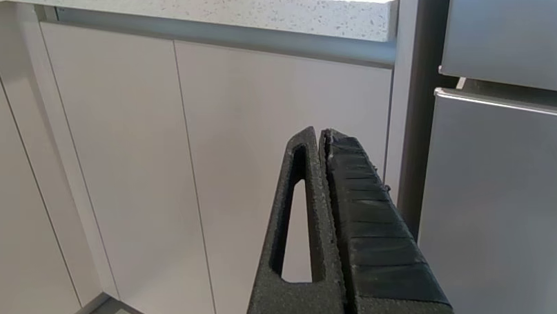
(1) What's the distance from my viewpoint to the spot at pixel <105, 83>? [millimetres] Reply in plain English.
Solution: Somewhere near 750 millimetres.
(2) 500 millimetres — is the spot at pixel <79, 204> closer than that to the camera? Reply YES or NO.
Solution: NO
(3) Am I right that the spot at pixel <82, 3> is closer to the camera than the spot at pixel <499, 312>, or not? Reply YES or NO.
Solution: NO
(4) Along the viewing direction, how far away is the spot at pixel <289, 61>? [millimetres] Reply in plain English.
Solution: About 548 millimetres from the camera.
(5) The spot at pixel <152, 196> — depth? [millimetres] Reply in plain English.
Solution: Around 826 millimetres.
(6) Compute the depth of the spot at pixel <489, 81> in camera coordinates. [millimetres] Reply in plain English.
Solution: Somewhere near 387 millimetres.
